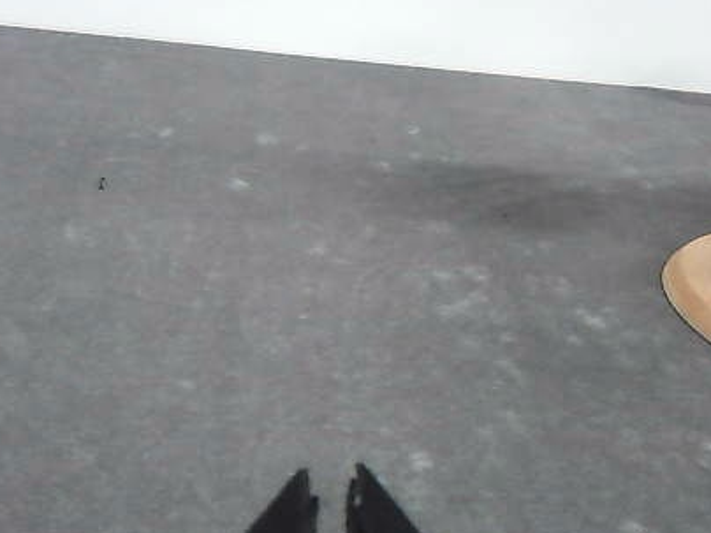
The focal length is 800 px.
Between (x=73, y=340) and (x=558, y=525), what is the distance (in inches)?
8.05

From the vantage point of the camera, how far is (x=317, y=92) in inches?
25.27

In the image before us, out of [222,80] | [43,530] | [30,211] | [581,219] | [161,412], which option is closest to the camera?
[43,530]

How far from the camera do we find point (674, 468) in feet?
1.03

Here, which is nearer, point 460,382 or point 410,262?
point 460,382

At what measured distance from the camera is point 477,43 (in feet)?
2.42

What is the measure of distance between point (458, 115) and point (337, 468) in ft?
1.35

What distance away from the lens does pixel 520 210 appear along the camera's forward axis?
503mm

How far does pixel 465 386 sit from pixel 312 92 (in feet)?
1.19

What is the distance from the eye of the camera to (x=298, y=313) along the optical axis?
36.9 centimetres

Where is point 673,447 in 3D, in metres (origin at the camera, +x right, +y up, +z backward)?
(0.128, -0.073, -0.325)

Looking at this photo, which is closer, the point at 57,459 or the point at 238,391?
the point at 57,459

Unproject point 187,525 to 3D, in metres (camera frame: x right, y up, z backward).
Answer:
(-0.055, -0.084, -0.255)

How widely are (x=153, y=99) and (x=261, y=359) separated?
12.15 inches

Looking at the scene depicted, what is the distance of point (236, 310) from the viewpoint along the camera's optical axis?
0.36 m

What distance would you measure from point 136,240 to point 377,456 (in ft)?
0.60

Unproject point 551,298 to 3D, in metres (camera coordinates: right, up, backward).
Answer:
(0.101, -0.017, -0.415)

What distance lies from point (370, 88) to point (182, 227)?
290 millimetres

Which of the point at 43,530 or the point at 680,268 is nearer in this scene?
the point at 43,530

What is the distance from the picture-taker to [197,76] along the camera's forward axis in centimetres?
63.3

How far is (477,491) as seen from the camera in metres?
0.29

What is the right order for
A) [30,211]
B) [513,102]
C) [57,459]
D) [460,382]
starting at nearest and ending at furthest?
[57,459]
[460,382]
[30,211]
[513,102]

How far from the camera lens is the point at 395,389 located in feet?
1.09
